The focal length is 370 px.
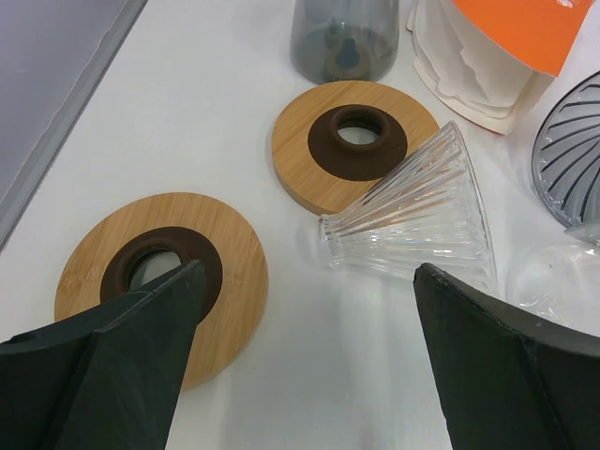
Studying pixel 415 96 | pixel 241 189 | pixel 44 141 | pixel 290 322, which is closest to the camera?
pixel 290 322

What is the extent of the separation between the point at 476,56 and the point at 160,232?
242 millimetres

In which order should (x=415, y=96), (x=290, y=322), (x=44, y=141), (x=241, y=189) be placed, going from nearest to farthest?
(x=290, y=322) < (x=241, y=189) < (x=415, y=96) < (x=44, y=141)

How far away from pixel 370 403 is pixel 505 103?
0.221m

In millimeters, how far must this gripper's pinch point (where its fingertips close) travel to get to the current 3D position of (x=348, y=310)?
70

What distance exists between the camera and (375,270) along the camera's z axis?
0.220 metres

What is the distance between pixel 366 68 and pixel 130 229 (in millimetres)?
209

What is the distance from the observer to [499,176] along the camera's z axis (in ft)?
0.823

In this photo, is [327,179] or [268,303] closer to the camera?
[268,303]

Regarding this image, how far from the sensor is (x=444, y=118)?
278 mm

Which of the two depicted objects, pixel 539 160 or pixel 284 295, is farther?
pixel 539 160

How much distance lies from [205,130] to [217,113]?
0.019 metres

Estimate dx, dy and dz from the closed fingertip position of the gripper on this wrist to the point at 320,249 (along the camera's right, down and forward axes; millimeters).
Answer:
(9, -4, 78)

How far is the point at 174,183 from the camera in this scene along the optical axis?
253 mm

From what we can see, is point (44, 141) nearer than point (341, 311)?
No

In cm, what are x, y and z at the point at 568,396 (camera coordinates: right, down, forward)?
(4.4, 2.8, 6.0)

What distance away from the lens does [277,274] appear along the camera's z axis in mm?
220

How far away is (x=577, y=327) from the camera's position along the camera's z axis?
20.2 cm

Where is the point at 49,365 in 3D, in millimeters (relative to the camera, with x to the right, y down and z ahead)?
(-44, 24, 63)

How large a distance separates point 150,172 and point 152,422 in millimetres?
194

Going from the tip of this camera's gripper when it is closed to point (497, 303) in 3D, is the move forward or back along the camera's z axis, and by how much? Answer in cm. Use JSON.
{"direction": "back", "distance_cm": 5.0}

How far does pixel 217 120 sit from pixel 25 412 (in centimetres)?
24.8

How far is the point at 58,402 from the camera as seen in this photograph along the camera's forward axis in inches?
2.57

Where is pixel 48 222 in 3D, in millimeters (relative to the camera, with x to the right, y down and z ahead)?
(-170, -2, 241)

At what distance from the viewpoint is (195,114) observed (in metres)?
0.285

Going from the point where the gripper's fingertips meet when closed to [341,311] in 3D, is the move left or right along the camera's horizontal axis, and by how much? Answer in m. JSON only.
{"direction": "right", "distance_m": 0.020}

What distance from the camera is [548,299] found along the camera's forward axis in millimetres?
210
